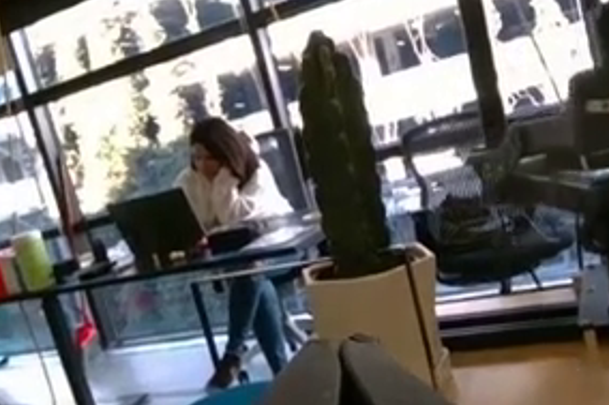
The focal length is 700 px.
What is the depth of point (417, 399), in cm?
8.1
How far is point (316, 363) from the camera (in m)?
0.093
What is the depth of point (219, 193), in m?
2.704
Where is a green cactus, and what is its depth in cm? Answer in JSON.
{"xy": [337, 131], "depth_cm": 65.2}
